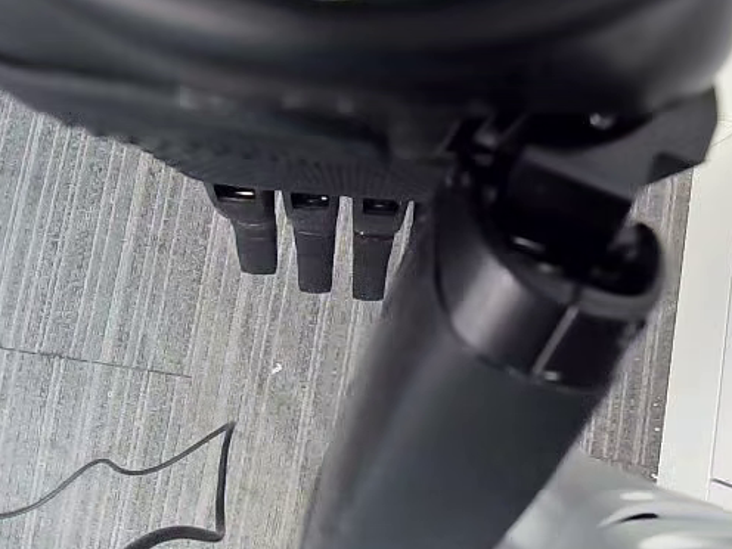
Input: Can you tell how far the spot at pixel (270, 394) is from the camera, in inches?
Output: 24.5 in
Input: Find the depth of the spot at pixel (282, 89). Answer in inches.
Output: 1.9 in
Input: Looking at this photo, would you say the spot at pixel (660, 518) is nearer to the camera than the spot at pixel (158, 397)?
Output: Yes
